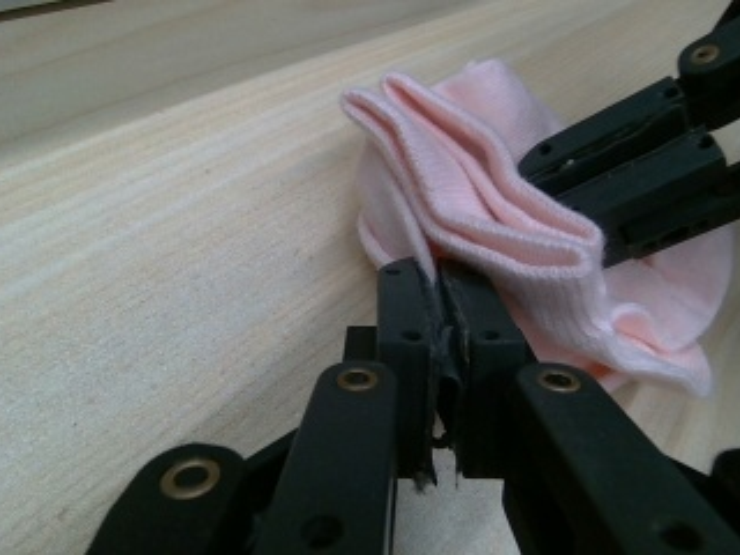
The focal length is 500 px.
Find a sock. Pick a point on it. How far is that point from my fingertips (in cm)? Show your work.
Where the fingertips would meet: pixel (426, 311), depth ≈ 11.4 cm
Sock: pixel (496, 209), depth ≈ 9.6 cm
Forward = object depth - fingertip depth = 9.6 - 11.4 = -1.8 cm
Right of the fingertips ≈ 1.2 cm
Down from the fingertips ≈ -2.1 cm
Distance = sqrt(forward^2 + right^2 + down^2) = sqrt((-1.8)^2 + 1.2^2 + (-2.1)^2) = 3.0 cm
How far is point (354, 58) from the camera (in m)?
0.160
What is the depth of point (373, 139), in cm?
10.1
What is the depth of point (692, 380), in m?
0.103
